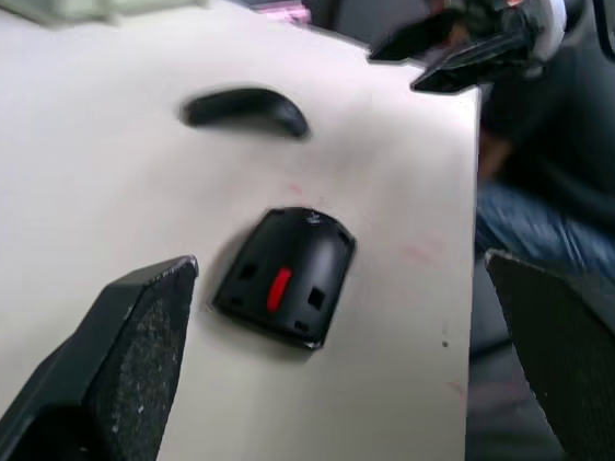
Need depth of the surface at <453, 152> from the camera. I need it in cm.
43.6 cm

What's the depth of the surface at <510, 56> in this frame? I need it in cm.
27.2 cm

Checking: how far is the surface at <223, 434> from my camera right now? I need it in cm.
16.2 cm

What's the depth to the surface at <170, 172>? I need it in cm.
28.6 cm

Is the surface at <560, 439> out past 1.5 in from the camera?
yes

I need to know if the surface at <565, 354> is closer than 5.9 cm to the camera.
no

